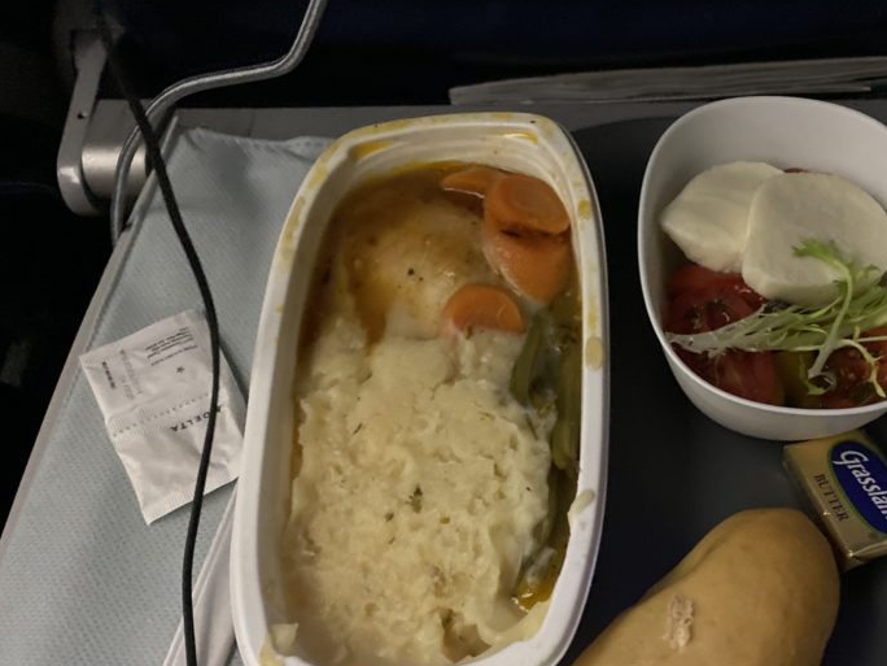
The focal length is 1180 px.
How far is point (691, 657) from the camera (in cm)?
29.1
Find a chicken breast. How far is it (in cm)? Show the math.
Pixel: (407, 257)
Opposite edges: (363, 321), (448, 199)
Size in pixels = √((448 - 363)² + (321 - 199)²) = 149 px
True size ≈ 4.5 cm
Depth = focal length × true size / size in pixels = 1180 × 4.5 / 149 = 35.6 cm
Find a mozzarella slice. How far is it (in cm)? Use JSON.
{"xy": [813, 221], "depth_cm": 34.9}
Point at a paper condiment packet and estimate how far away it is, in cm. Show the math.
Pixel: (165, 409)
Opposite edges: (149, 326), (187, 503)
Size in pixels = √((187 - 149)² + (503 - 326)²) = 181 px
True size ≈ 5.6 cm
Depth = focal length × true size / size in pixels = 1180 × 5.6 / 181 = 36.5 cm
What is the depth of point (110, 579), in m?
0.346
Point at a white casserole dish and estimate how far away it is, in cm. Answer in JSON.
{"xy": [279, 409], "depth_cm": 32.4}
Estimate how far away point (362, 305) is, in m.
0.354
